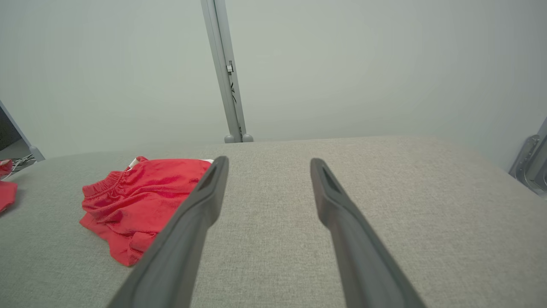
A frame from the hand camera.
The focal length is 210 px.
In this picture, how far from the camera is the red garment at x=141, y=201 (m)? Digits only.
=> 0.256
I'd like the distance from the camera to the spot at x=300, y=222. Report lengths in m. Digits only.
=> 0.256
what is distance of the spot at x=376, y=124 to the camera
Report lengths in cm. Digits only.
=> 69.3
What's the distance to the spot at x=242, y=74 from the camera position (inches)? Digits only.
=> 25.9
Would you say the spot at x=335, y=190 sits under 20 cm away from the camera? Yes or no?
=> Yes.
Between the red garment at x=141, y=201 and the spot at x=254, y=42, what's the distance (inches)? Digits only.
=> 20.8
